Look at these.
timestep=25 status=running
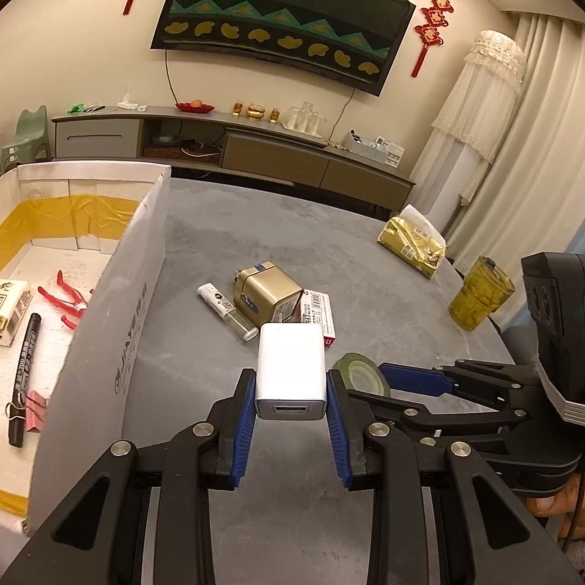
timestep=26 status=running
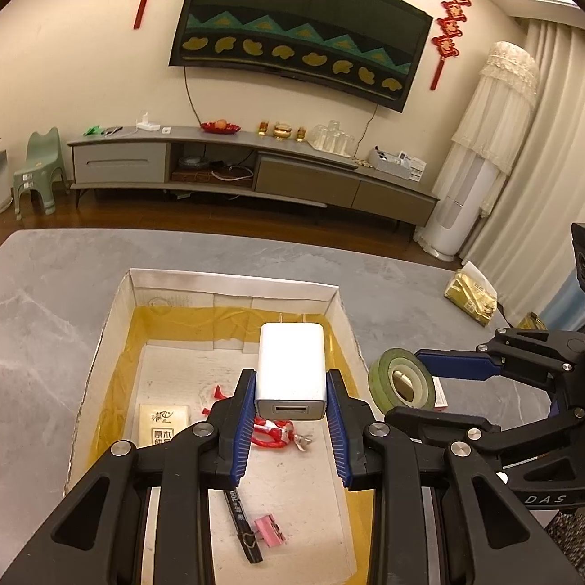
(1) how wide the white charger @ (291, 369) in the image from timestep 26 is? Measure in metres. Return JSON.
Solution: {"result_m": 0.030}
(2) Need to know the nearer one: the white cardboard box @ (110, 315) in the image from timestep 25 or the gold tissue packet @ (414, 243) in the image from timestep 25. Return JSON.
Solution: {"result": "white cardboard box"}
